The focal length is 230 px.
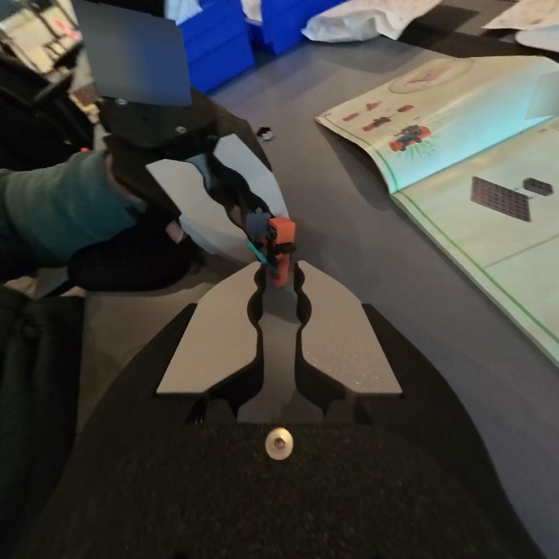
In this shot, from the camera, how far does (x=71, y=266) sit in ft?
0.95

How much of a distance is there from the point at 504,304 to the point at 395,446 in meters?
0.17

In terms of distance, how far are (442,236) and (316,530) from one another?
0.21 meters

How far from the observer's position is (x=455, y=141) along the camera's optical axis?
8.49 inches

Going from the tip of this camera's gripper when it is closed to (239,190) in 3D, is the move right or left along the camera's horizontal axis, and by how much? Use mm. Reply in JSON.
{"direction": "left", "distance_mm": 29}

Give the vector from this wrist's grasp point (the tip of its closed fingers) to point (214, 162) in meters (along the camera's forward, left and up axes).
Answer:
(0.017, 0.045, 0.072)

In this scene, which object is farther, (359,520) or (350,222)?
(350,222)

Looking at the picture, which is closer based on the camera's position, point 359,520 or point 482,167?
point 359,520

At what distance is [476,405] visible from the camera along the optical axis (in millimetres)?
138

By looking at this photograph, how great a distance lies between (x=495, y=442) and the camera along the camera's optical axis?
0.422ft

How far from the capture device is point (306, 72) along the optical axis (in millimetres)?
403

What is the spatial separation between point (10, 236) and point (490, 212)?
49.0 cm

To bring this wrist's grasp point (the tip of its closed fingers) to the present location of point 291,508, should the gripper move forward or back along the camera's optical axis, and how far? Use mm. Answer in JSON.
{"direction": "back", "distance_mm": 103}

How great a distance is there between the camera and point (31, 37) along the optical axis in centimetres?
366.8

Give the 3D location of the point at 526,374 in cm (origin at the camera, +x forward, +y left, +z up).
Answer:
(13.9, -14.6, -5.6)

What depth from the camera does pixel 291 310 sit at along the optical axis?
20.1 cm

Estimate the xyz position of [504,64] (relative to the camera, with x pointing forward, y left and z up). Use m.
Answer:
(0.230, -0.221, 0.211)

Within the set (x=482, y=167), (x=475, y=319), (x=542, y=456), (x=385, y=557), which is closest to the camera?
(x=385, y=557)

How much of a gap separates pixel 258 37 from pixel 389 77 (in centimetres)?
31.5

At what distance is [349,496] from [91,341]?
296mm

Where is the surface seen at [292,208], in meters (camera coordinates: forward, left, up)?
(0.259, -0.014, 0.078)

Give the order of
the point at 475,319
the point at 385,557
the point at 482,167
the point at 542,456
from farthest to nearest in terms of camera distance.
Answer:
the point at 482,167 > the point at 475,319 > the point at 542,456 > the point at 385,557

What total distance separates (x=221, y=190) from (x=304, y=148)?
0.543 ft

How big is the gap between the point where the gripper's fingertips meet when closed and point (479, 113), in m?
0.24

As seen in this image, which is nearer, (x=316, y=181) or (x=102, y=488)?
(x=102, y=488)

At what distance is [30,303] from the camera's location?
0.25 meters

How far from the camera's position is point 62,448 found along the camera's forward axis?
189 mm
